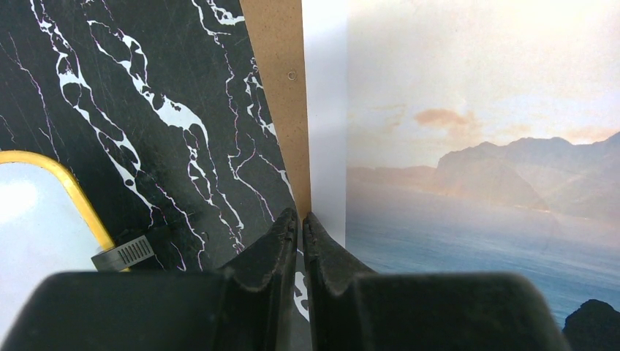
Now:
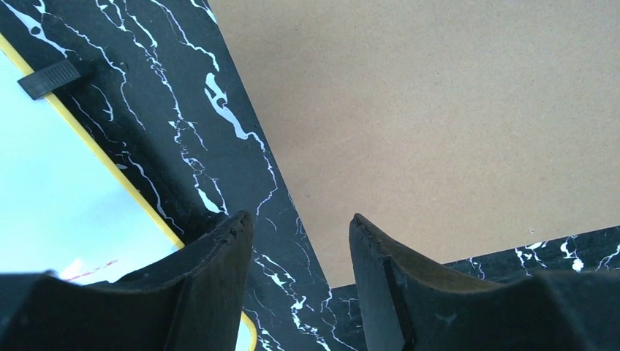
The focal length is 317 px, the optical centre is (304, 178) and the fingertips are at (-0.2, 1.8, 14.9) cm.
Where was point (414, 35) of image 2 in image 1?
out of view
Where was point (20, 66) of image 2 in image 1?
[98, 237]
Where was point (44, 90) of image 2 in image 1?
[114, 268]
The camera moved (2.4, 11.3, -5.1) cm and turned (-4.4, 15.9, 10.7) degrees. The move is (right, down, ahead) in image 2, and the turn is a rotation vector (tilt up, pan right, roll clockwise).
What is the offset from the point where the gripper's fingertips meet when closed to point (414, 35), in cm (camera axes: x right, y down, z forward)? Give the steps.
In image 1: out of view, so can't triangulate
Estimated depth ~ 19.6 cm
Right of the camera = (x - centre x) * depth / focal length = (414 - 304) * 19.6 / 317 = 6.8 cm
Down from the camera = (y - centre y) * depth / focal length = (35 - 178) * 19.6 / 317 = -8.8 cm
From the fingertips = (right, down, depth) - fingertips = (6.8, -8.8, 19.6) - (-0.2, 1.8, 14.9) = (7.0, -10.6, 4.7) cm
Between the fingers? no
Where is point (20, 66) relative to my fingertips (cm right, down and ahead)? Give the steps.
In image 1: (98, 237)
Lens distortion: small
Corrected for the turn = (98, 237) rotated by (4.4, -15.9, -10.7) degrees = (-35, 280)
Disparity in y = 280 - 66 = 214 px
Pixels from centre = 280 - 178 = 102 px
Depth = (focal length * move down - pixels from centre * move ahead) / disparity = (317 * 11.3 - 102 * (-5.1)) / 214 = (3582.1 - (-520.2)) / 214 = 4102.3 / 214 = 19.2 cm
Right of the camera ~ -17.5 cm
Down from the camera ~ -6.9 cm
From the fingertips = (right, down, depth) - fingertips = (-17.5, -6.9, 19.2) - (-0.2, 1.8, 14.9) = (-17.3, -8.7, 4.3) cm
Between the fingers? no
